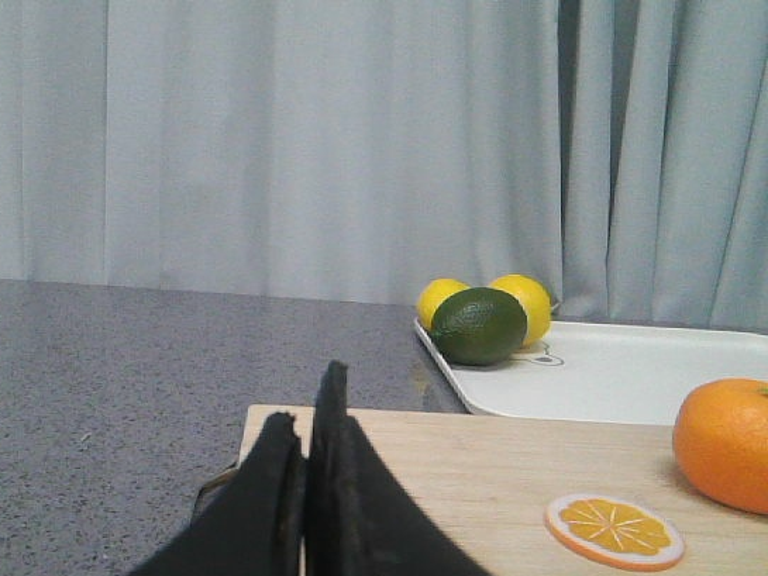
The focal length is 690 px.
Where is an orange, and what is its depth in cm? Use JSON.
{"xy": [722, 418], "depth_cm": 34.2}
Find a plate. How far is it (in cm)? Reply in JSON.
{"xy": [588, 372], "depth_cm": 59.5}
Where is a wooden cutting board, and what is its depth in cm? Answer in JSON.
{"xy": [484, 475], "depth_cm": 36.1}
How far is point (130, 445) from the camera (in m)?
0.401
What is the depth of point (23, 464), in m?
0.372
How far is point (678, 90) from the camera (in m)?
0.769
